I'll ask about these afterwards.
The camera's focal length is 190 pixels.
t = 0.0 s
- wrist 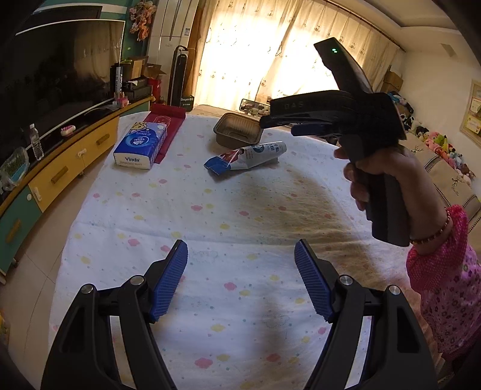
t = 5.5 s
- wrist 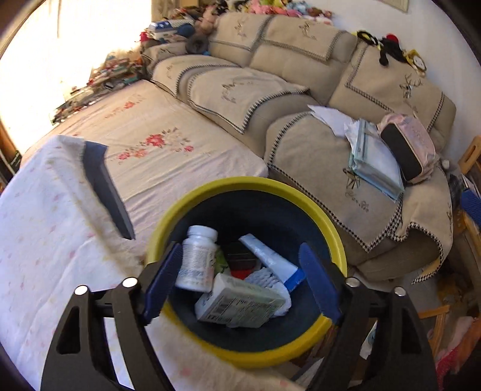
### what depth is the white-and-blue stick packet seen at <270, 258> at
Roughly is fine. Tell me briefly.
That's 28 centimeters.

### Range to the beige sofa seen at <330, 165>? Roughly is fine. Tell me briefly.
64 centimeters from the camera.

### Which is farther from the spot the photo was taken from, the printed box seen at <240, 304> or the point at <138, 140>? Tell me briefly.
The farther one is the point at <138, 140>.

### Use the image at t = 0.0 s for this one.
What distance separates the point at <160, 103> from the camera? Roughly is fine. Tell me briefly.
Approximately 190 centimeters.

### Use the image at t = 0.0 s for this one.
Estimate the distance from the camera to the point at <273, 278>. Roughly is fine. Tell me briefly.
The camera is 15 centimeters from the point at <273, 278>.

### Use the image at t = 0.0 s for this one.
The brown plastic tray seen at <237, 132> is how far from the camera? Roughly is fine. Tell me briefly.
That's 30 centimeters.

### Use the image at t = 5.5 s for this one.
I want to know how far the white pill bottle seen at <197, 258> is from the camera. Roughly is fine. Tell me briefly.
Somewhere near 22 centimeters.

